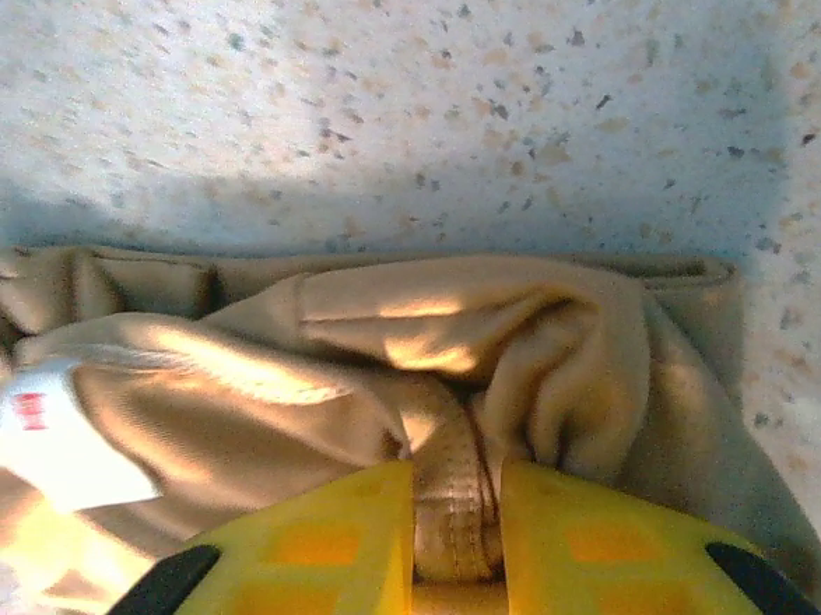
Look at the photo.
Q: For the white tag, what's the left/right correction for the gripper, in centimeters? A rough figure will do. Use a full sentence.
A: The horizontal offset in the image from the tool tip to the white tag is 8 cm to the left.
Q: Please report the distance between the lens and the white tag. I need it in centimeters. A rough figure will do. Use a full sentence.
A: The depth of the white tag is 11 cm.
